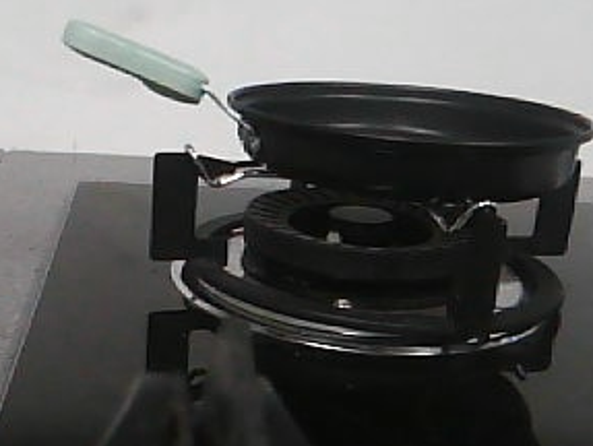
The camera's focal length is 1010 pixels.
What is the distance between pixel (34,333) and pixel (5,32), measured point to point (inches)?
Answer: approximately 13.8 inches
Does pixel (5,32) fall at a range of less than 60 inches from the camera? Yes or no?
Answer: yes
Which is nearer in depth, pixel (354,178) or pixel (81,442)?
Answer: pixel (81,442)
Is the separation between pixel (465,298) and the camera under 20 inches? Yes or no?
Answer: yes
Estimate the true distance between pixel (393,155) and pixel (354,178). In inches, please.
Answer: approximately 0.8 inches
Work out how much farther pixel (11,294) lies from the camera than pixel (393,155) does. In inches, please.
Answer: approximately 2.4 inches
